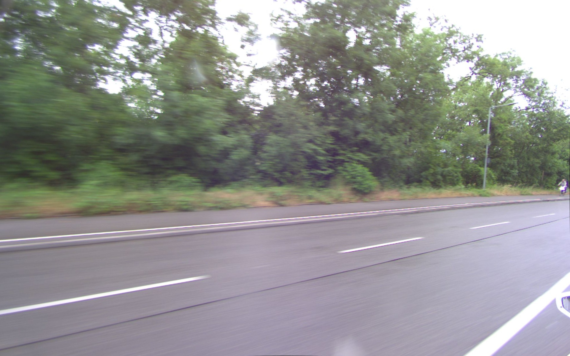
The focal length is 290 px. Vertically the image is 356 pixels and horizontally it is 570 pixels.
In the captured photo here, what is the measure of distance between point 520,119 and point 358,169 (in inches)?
1004

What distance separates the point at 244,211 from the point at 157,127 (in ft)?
14.8

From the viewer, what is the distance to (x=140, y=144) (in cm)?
1127

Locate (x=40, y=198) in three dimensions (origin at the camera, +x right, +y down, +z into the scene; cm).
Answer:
(-707, 49, 837)

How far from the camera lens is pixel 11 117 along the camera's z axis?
876 cm

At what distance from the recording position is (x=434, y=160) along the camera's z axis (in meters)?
23.3

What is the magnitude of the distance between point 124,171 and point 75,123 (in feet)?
7.23

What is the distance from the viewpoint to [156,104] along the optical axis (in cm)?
1063

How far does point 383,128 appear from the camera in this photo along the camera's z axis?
21.0 meters

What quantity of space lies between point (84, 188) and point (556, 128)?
4340cm

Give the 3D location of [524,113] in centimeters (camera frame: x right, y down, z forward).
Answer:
(2851, -768, 3518)

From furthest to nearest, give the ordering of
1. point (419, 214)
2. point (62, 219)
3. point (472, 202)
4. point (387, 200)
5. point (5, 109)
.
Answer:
point (472, 202)
point (387, 200)
point (419, 214)
point (5, 109)
point (62, 219)

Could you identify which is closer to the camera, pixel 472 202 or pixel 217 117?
pixel 217 117

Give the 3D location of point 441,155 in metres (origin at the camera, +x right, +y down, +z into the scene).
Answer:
(14.20, -2.18, 26.84)

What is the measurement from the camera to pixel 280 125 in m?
17.8

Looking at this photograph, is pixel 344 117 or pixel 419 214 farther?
pixel 344 117

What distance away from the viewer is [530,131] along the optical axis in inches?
1304

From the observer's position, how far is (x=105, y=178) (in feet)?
33.4

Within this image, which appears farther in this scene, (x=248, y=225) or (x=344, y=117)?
(x=344, y=117)

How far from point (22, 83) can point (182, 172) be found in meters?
5.56

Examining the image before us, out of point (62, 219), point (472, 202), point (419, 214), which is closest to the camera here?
point (62, 219)

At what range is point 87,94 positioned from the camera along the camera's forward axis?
35.9 ft

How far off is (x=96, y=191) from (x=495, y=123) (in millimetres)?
35382
